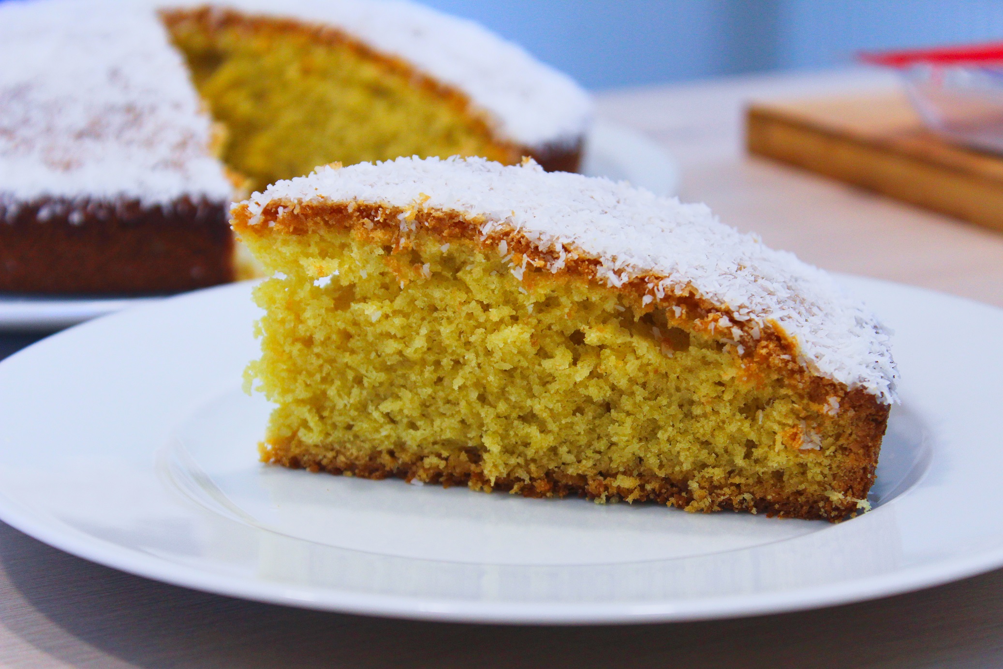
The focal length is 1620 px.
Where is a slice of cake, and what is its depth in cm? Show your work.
Pixel: (558, 344)
Endpoints: (257, 289), (889, 404)
Span in the image = √((889 - 257)² + (404 - 289)²) = 642 px
Real span ≈ 11.5 cm
Distance from the camera = focal length · real span / span in the image = 1620 · 11.5 / 642 = 29.0 cm
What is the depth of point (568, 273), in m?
0.279
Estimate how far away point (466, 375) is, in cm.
29.8
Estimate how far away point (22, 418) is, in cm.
29.2
